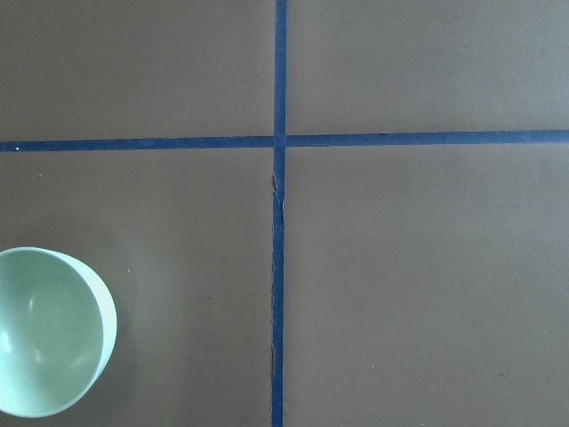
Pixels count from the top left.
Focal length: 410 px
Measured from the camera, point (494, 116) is 34.0 cm away.
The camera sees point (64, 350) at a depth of 37.3 cm.
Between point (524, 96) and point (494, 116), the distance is 2.8 cm.
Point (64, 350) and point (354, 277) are 27.0 cm apart.
